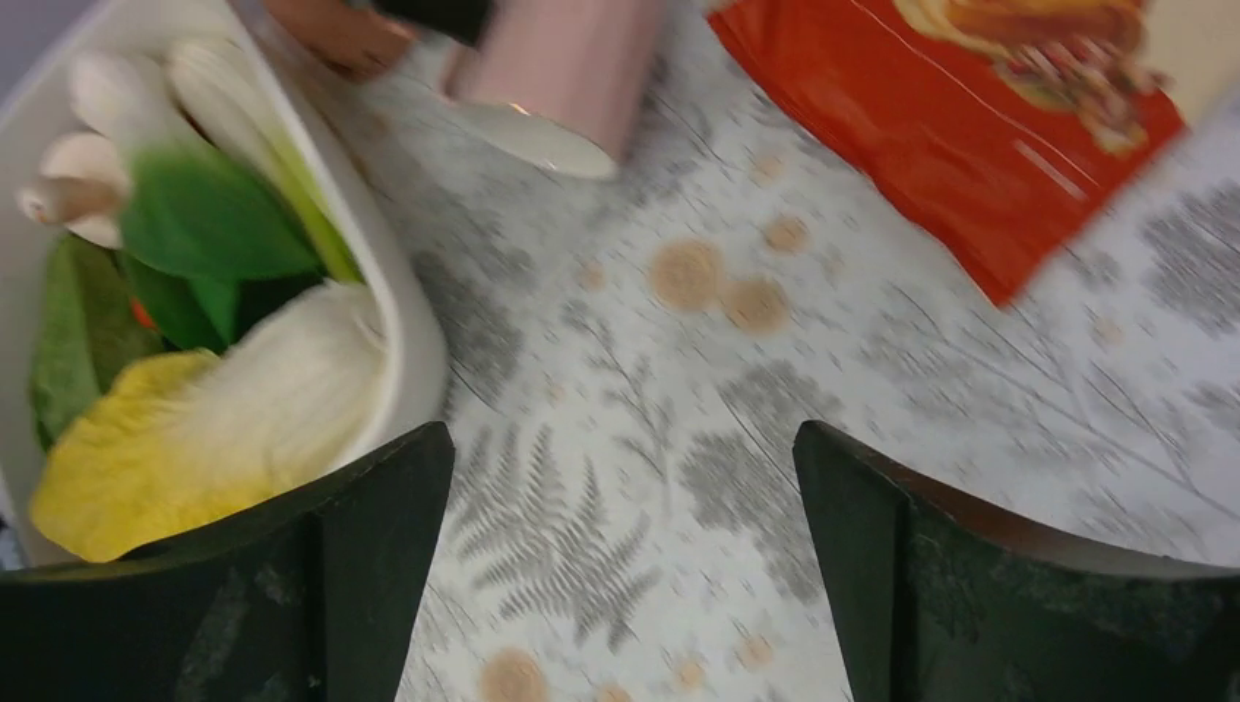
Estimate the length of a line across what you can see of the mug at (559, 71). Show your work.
Actual span ~ 8.2 cm
Opposite edges: (473, 48), (641, 94)
Apparent span = sqrt((641 - 473)**2 + (94 - 48)**2) = 174 px
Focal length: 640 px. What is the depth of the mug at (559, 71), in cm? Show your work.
Depth = focal length * actual span / apparent span = 640 * 8.2 / 174 = 30.2 cm
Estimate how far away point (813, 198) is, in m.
0.318
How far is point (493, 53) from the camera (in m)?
0.287
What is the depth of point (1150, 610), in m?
0.049
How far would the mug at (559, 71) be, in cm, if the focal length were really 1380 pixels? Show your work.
Depth = focal length * actual span / apparent span = 1380 * 8.2 / 174 = 65.0 cm
